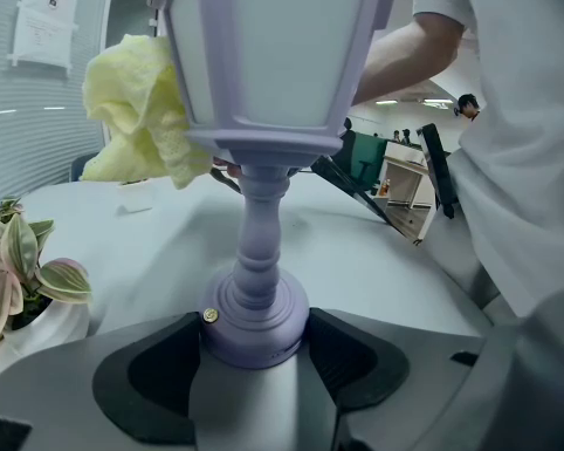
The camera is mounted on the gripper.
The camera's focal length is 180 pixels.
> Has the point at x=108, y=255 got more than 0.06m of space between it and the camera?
Yes.
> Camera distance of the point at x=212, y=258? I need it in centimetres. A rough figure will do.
16
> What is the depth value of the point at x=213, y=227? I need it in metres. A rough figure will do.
0.20
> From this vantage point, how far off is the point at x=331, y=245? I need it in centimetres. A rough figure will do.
20
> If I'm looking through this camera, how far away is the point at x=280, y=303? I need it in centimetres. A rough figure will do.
9
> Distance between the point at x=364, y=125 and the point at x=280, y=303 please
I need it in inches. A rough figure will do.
164
